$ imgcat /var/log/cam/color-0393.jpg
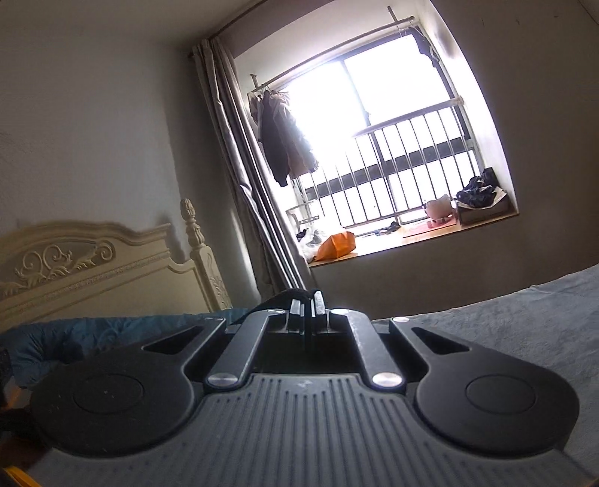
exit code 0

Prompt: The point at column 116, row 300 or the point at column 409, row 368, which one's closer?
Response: The closer one is the point at column 409, row 368.

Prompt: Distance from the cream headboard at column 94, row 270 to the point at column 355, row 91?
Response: It's about 2.24 m.

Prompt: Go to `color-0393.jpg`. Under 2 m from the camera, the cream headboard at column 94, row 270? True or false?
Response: true

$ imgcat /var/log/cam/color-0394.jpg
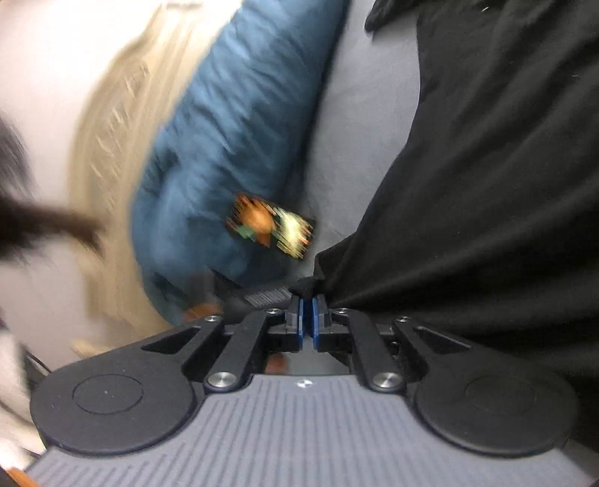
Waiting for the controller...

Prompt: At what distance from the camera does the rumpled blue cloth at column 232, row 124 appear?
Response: 0.51 m from the camera.

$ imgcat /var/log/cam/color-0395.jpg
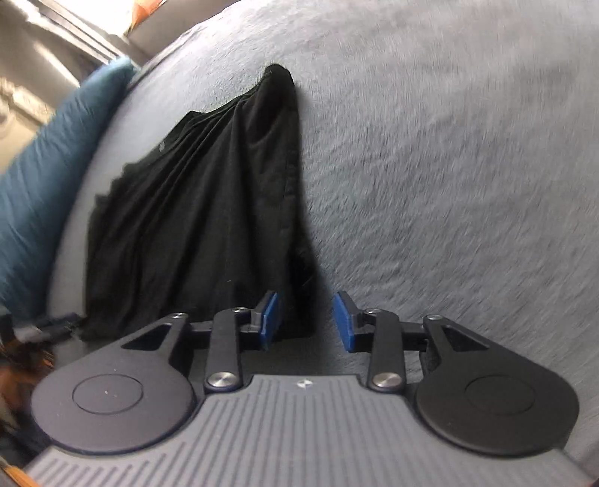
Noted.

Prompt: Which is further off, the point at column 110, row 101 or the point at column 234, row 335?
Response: the point at column 110, row 101

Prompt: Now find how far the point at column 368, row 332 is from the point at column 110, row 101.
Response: Looks like 0.94 m.

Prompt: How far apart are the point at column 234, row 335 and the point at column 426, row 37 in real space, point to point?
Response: About 0.32 m apart.

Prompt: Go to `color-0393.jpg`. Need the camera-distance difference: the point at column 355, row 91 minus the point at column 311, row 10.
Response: Roughly 0.56 m farther from the camera.

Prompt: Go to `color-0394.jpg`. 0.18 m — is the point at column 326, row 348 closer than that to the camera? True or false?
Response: true

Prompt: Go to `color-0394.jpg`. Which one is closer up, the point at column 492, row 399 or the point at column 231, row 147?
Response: Looks like the point at column 492, row 399.

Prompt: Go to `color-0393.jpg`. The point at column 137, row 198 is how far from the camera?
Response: 1.36 m from the camera.

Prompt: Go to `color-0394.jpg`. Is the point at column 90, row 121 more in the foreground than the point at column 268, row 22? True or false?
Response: false

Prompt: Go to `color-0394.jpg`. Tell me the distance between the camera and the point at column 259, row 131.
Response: Around 0.51 m.

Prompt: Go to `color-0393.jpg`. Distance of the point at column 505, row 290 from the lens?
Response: Approximately 1.28 m.

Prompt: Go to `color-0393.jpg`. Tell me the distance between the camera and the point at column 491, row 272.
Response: It's 1.32 m away.

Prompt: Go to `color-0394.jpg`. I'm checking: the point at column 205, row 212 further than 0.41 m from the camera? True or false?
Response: true

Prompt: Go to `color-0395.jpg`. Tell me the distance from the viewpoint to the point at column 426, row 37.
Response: About 0.21 m.

